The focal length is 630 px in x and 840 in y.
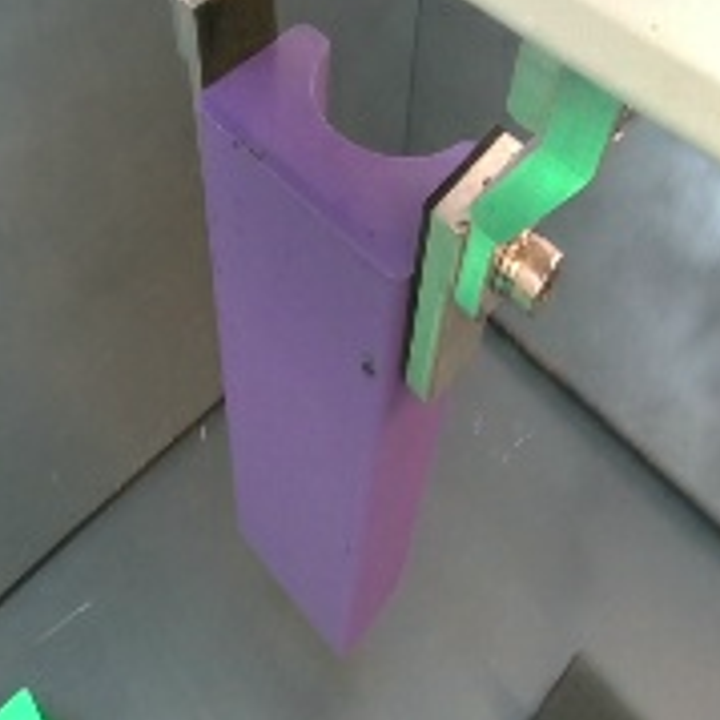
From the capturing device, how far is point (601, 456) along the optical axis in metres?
0.382

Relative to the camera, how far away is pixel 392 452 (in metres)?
0.159

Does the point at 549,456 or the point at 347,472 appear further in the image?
the point at 549,456

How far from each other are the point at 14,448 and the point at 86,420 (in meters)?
0.036

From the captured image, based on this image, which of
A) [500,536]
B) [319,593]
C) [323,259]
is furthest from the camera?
[500,536]

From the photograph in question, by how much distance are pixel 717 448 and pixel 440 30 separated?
0.853 feet

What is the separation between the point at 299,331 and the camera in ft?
0.482

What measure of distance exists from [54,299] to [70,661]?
13.5cm

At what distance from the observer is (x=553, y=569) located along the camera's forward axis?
1.131 ft

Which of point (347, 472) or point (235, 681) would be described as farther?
point (235, 681)

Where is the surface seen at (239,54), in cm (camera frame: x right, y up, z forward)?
(-2.7, 5.2, 14.0)

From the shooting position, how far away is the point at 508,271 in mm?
110

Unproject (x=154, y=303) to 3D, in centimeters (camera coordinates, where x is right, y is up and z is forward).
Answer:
(-11.3, 2.3, 33.6)

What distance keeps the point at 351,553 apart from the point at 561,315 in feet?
0.837

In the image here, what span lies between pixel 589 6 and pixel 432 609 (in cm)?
28.6

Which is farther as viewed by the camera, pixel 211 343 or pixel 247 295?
pixel 211 343

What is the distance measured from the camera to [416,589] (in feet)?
1.083

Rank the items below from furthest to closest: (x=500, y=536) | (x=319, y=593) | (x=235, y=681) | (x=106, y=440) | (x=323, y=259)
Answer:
(x=500, y=536)
(x=106, y=440)
(x=235, y=681)
(x=319, y=593)
(x=323, y=259)

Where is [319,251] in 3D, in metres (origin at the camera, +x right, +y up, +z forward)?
(-0.008, 0.017, 0.128)

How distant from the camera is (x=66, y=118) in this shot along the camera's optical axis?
0.304 metres

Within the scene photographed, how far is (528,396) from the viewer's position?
397mm

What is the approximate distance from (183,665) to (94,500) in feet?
0.266

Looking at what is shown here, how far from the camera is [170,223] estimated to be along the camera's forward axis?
0.340m
